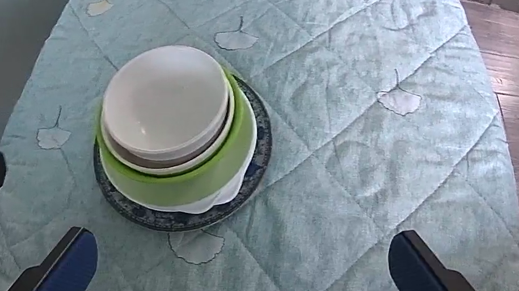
**Question:** Is the white bowl near (168, 99) narrow enough to go between the gripper's fingers at their full opening of 0.06 m? Reply YES or NO.
**Answer:** NO.

**Question:** Image-space vertical direction of the white bowl near (168, 99) relative to the green bowl near (189, 186): up or down?
**Answer:** Up.

**Question:** Does the white bowl near (168, 99) have to move left or right to be centred horizontally in the picture?
**Answer:** Right.

